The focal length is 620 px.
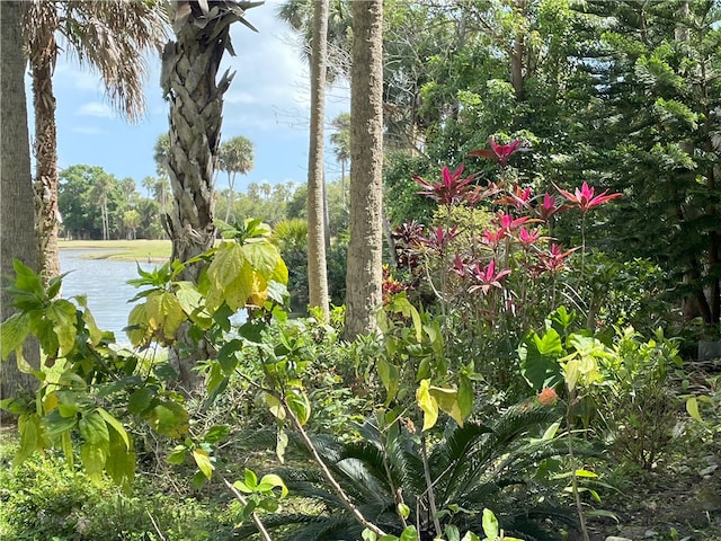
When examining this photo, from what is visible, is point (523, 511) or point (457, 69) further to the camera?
point (457, 69)

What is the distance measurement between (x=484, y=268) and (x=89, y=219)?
35731 mm

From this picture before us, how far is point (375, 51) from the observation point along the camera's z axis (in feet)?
16.0

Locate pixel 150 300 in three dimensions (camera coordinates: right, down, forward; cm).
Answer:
(-44, 6, 130)

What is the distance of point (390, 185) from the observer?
547 inches

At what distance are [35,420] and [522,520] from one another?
1.75 meters

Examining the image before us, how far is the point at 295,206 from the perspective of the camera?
36.7 m

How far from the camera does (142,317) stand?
4.30ft

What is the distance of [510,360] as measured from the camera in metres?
3.66

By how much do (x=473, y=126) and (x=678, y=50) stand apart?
674 cm

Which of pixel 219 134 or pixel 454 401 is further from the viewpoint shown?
pixel 219 134

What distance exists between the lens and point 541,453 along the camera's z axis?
2.44 meters

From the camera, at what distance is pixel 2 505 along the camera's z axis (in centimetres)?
300

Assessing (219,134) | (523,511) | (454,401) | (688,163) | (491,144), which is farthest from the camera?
(688,163)

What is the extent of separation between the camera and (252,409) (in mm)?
4133

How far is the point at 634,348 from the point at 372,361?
1.70 m

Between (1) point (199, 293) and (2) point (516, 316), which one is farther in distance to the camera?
(2) point (516, 316)

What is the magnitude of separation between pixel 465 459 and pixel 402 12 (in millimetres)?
13980

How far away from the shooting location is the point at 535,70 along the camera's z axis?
12.7m

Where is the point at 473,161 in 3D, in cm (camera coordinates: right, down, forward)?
(222, -213, 1212)

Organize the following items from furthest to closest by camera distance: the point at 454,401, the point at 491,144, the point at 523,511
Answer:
the point at 491,144 → the point at 523,511 → the point at 454,401

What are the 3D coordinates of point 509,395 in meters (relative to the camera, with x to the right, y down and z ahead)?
(0.87, 0.72, 3.58)

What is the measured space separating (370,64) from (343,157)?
2387 centimetres
